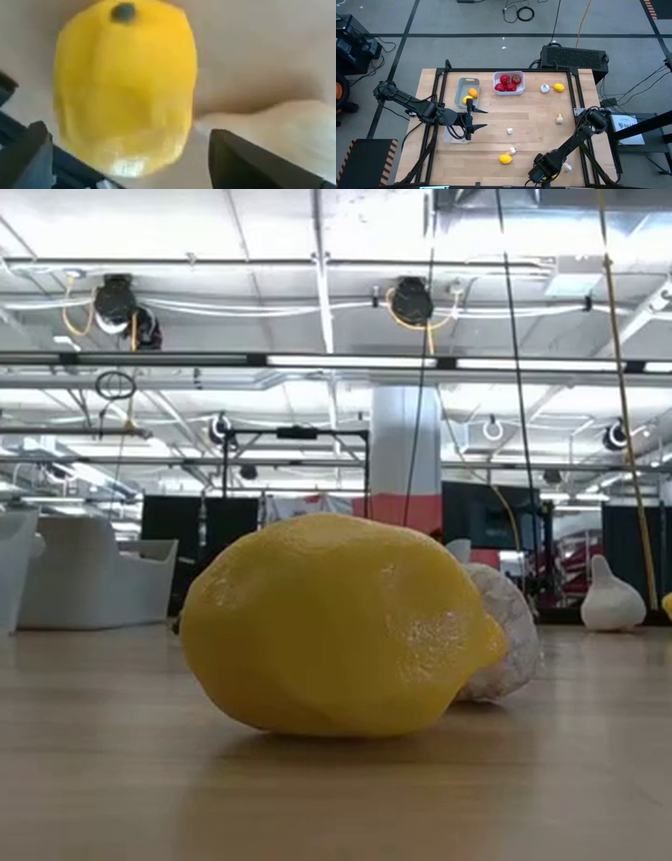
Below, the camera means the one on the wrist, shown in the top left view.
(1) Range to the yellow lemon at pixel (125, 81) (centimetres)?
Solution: The camera is 10.1 centimetres from the yellow lemon at pixel (125, 81).
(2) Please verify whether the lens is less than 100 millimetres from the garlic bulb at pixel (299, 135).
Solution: No.
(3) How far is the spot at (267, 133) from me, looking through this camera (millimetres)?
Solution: The camera is 163 millimetres from the spot at (267, 133).
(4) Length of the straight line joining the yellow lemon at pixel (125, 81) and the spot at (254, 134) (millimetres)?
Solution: Just about 80 millimetres.
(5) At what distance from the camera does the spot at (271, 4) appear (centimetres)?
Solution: It's about 13.9 centimetres away.
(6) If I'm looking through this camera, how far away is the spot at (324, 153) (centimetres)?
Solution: 15.5 centimetres or so.
